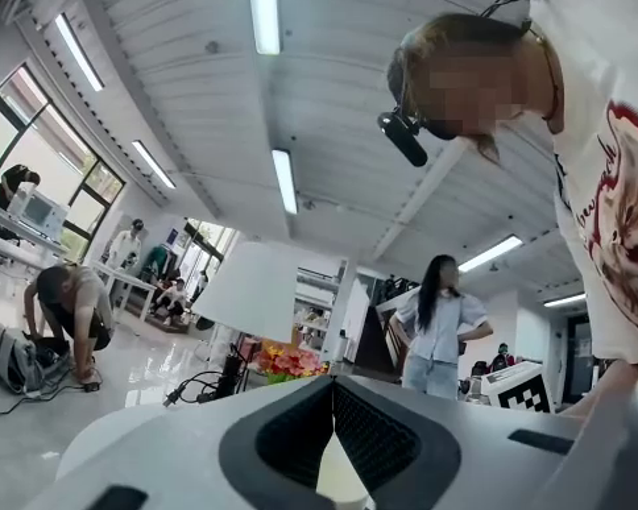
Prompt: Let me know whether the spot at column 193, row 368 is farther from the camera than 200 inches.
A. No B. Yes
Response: A

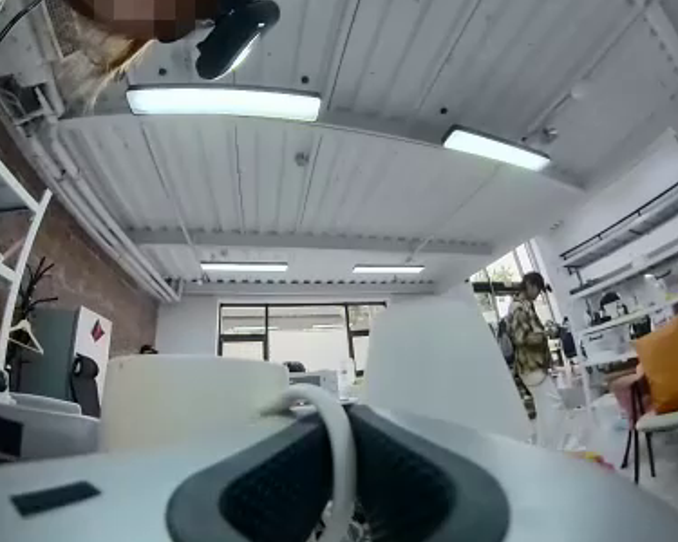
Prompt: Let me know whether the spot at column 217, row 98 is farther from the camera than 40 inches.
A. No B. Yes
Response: B

